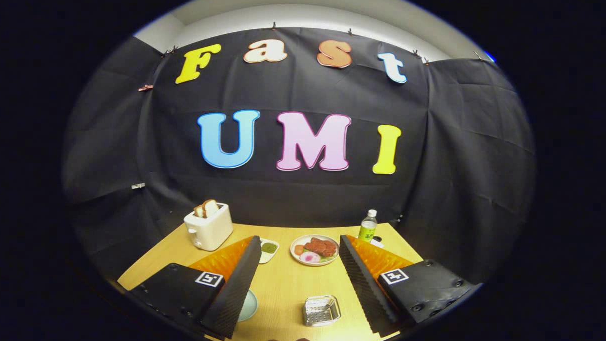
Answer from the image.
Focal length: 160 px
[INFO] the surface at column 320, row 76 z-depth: 0.721 meters
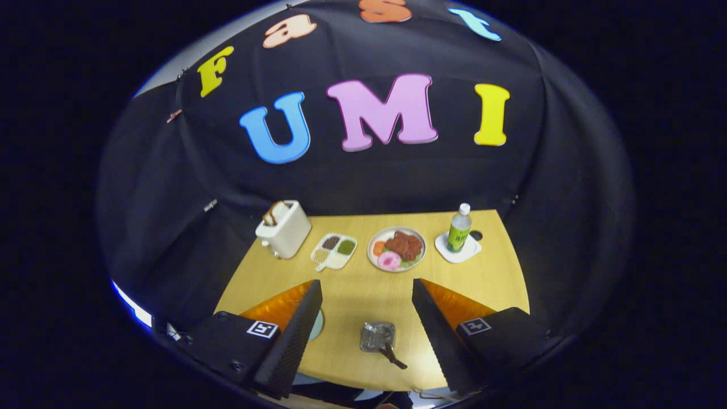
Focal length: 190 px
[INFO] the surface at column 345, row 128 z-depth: 0.627 meters
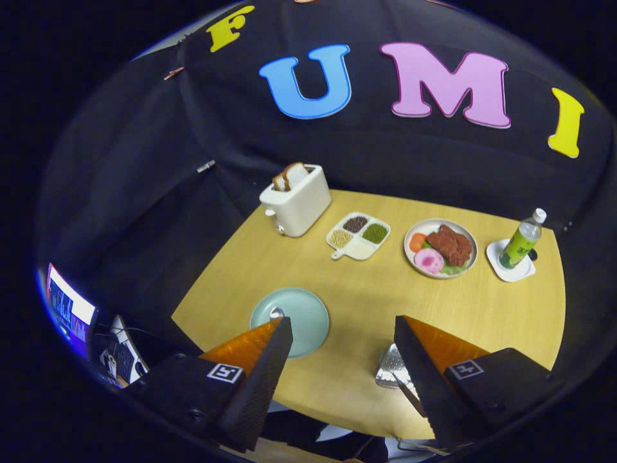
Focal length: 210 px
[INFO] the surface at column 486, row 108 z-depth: 0.318 meters
